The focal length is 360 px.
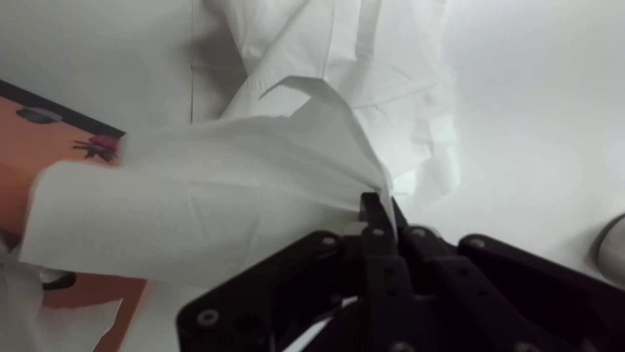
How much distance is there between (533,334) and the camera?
2.89 inches

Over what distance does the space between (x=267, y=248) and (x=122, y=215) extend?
6.3 cm

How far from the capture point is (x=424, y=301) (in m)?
0.095

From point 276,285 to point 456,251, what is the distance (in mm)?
64

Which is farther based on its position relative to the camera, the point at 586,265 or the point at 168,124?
the point at 586,265

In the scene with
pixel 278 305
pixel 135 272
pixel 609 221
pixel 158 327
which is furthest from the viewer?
pixel 609 221

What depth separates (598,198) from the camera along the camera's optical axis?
40.0 centimetres

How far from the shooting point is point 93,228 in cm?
15.1

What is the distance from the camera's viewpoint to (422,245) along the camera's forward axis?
0.392 feet

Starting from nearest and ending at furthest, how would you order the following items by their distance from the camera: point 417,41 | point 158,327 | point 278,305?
1. point 278,305
2. point 417,41
3. point 158,327

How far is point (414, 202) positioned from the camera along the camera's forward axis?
0.369 metres

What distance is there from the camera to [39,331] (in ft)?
0.640

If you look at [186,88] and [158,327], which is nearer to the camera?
[186,88]

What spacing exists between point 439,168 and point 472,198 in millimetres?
66

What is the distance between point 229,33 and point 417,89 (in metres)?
0.163

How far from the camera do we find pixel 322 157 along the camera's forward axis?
17.8 centimetres

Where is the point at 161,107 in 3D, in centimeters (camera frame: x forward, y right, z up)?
(31.7, -13.5, 6.2)

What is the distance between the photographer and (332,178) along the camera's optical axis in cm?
17.6

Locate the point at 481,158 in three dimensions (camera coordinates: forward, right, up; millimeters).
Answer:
(368, 172, 20)

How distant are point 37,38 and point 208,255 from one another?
0.266 meters

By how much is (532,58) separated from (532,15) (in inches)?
1.50

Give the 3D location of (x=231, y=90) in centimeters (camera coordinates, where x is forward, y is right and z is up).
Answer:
(31.7, -7.3, 7.7)
